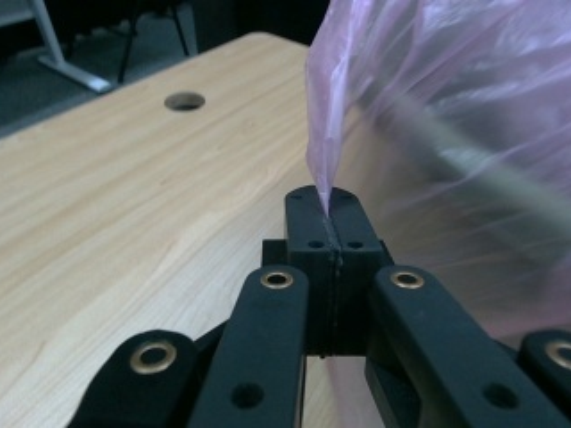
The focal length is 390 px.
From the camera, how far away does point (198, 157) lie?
0.393m

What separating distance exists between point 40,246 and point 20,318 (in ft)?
0.209

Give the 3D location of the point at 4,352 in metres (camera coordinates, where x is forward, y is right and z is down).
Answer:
(0.240, -0.176, 0.087)

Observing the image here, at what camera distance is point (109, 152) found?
1.281ft

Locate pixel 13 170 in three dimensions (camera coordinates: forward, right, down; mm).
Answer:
(363, -258, -41)

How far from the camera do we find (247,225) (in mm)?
330

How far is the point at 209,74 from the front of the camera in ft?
1.736

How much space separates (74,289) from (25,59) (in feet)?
7.037

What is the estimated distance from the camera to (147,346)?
0.061 metres

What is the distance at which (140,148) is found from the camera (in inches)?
15.69

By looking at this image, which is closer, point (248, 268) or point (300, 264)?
point (300, 264)

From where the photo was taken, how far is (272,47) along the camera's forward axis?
609 millimetres

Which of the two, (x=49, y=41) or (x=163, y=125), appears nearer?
(x=163, y=125)

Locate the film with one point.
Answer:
[488, 107]

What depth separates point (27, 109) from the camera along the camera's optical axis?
1586mm

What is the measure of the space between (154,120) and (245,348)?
0.426 meters

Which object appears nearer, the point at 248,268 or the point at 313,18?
the point at 248,268
